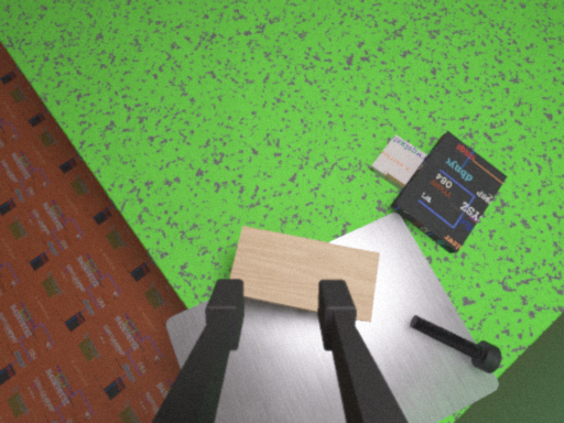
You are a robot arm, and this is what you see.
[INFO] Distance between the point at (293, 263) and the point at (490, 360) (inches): 11.7
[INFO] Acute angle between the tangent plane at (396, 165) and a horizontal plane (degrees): 0
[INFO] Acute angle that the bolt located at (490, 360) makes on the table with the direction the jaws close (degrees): 26
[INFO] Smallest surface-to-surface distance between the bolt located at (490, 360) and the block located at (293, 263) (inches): 3.2
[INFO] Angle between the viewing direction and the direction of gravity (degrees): 17
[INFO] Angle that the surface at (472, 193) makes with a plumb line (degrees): 81
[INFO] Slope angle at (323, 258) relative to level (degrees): 0
